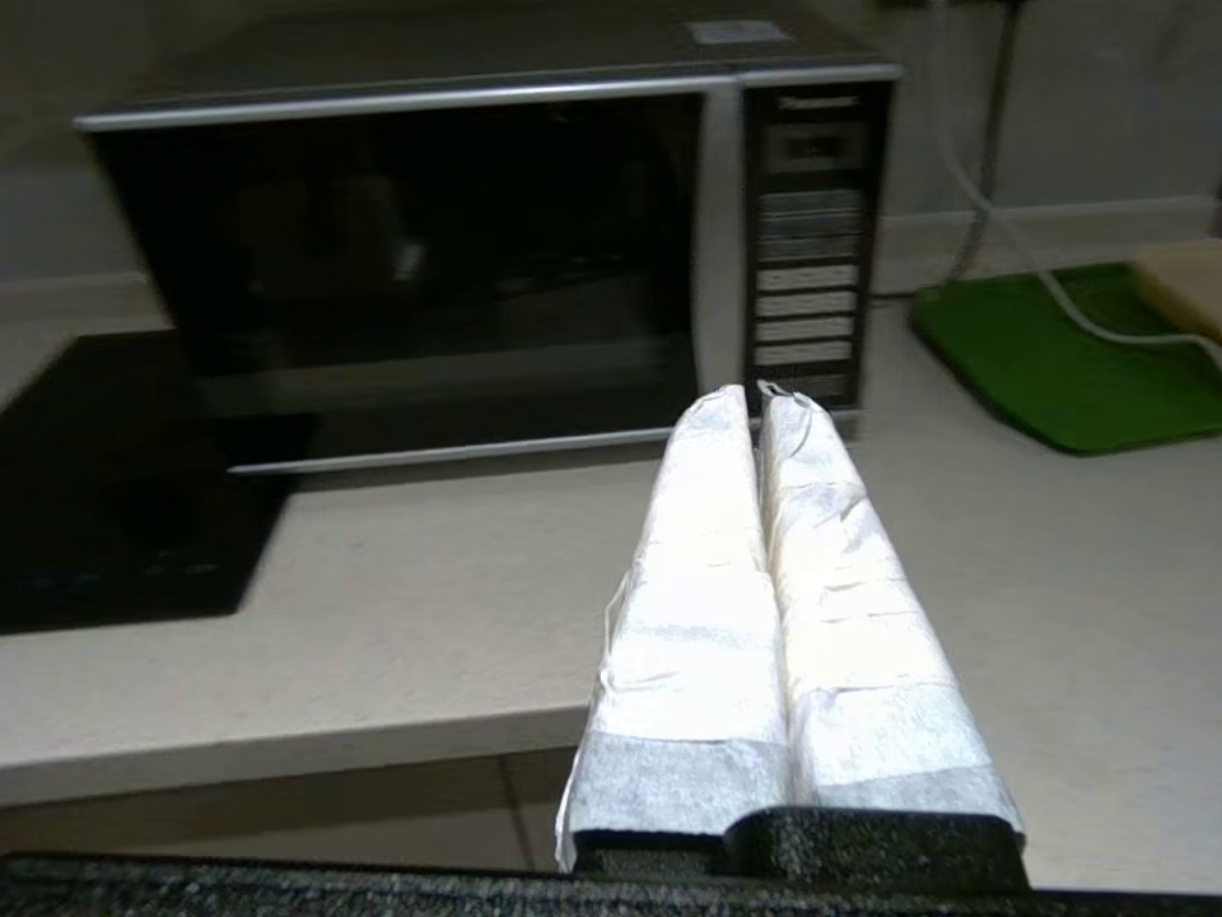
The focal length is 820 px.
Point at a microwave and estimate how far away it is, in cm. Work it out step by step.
Location: (502, 218)
Endpoints: (141, 259), (879, 193)
Apparent span = √((879 − 141)² + (259 − 193)²) = 741 px
True span ≈ 47.4 cm
Distance from the camera = focal length × true span ÷ apparent span = 820 × 47.4 ÷ 741 = 52.5 cm
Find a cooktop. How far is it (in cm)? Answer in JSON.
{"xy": [84, 524], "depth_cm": 61.0}
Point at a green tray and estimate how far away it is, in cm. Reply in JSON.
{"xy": [1102, 396], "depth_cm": 70.8}
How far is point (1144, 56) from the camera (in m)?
0.88
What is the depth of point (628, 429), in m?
0.63
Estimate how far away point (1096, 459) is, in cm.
64.6
